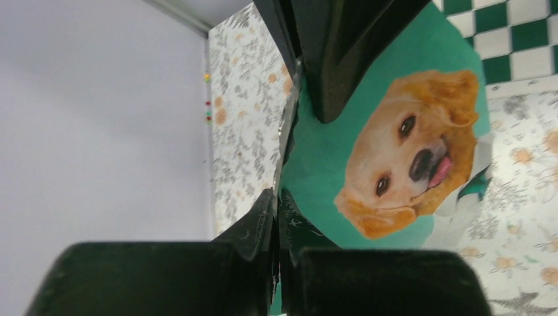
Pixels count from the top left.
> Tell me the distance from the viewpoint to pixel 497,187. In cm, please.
Looks like 35.5 cm.
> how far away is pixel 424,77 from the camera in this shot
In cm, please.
15.3 cm, roughly.
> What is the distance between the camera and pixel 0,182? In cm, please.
38.4 cm or so.
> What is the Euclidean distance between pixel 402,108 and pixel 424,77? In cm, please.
Close to 2.0 cm.
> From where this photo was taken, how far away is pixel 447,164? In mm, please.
The camera is 198 mm from pixel 447,164.
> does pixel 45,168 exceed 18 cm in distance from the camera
yep
